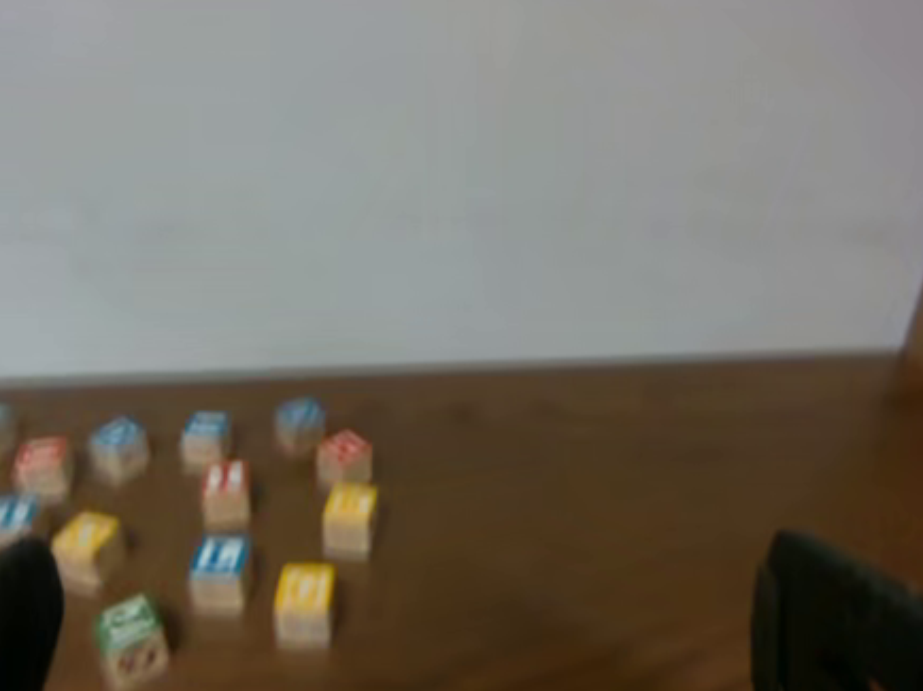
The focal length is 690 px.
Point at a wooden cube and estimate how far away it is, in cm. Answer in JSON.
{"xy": [130, 630], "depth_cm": 36.6}
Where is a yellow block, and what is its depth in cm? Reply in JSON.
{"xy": [309, 577], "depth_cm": 39.4}
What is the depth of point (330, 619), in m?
0.391
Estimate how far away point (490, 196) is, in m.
0.589
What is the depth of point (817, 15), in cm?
53.8
